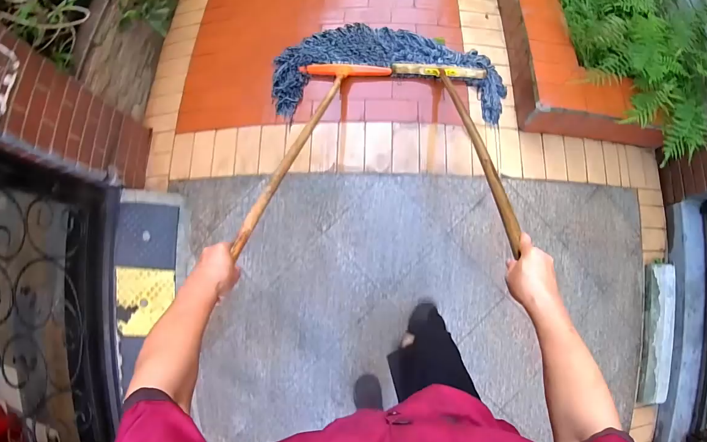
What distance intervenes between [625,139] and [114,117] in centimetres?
205.7

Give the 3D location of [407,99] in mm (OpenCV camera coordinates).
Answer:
(204, -475, 1399)

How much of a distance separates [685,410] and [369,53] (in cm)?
203.2

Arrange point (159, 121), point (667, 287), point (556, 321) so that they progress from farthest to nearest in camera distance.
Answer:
point (159, 121)
point (667, 287)
point (556, 321)

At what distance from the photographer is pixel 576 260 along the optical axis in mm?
1247

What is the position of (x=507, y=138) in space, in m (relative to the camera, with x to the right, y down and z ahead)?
(0.586, -0.325, 1.341)

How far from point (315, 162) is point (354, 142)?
0.536ft

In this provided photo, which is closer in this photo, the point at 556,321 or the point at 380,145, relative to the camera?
the point at 556,321

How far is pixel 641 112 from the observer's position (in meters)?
1.01

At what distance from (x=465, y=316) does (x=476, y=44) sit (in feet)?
3.68

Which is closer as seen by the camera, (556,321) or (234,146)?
(556,321)

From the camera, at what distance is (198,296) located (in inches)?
17.85

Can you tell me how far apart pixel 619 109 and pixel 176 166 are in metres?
1.77

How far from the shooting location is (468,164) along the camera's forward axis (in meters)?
1.35

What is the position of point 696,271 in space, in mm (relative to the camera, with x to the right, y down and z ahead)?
(1449, 173, 1086)

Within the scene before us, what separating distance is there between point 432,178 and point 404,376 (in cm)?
75.9

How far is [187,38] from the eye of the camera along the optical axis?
5.003 feet

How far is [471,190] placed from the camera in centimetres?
133.8

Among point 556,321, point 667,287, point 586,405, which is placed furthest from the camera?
point 667,287

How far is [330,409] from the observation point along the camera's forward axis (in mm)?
1247

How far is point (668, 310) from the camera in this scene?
1109 mm

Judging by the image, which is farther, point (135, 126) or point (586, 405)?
point (135, 126)

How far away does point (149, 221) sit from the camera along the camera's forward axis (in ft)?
4.27
